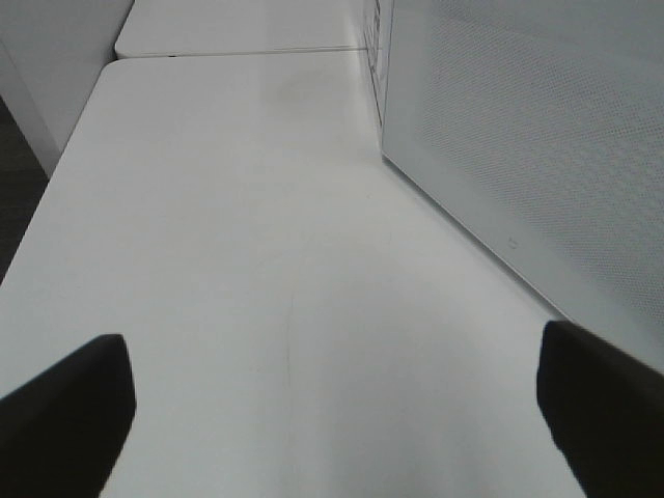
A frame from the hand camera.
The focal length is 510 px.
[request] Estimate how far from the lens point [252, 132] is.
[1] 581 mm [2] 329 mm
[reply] 1
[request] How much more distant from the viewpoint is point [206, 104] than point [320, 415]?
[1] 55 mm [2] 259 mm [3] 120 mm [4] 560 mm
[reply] 2
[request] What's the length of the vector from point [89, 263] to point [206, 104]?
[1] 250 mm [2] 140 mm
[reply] 1
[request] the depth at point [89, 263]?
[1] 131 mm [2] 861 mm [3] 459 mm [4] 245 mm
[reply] 3
